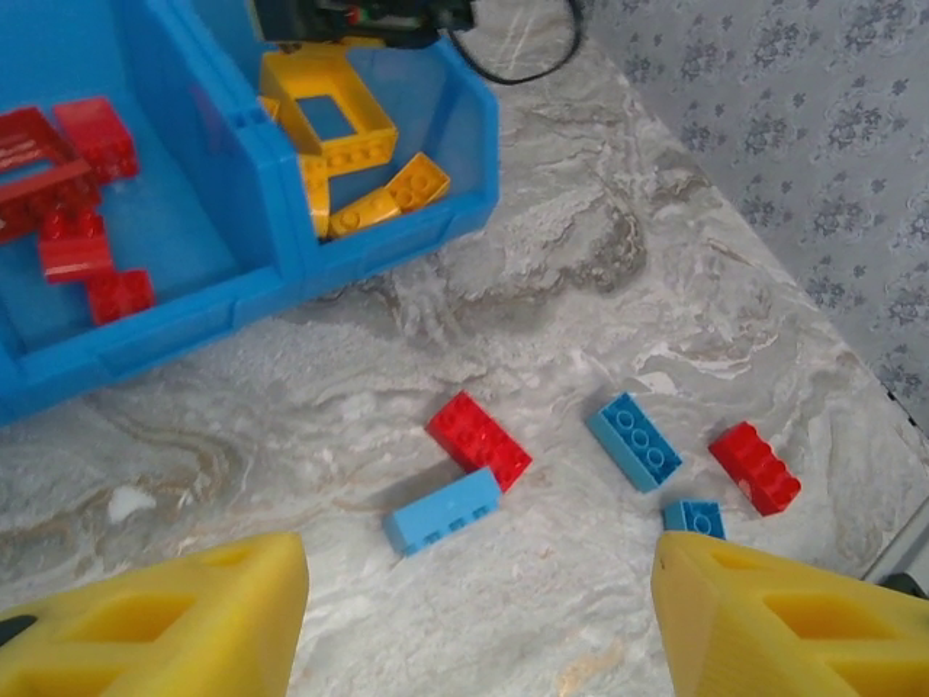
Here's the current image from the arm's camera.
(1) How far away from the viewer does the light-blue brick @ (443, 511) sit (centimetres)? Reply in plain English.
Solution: Roughly 31.4 cm from the viewpoint.
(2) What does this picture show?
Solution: Toy building bricks lie on a marbled surface in front of a yellow gripper, with more bricks sorted by colour in blue bins.
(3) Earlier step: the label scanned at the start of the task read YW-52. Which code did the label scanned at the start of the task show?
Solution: The scanned label read YW-52.
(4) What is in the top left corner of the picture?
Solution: It is a blue plastic storage bin.
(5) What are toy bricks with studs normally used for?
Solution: Building things by clicking them together
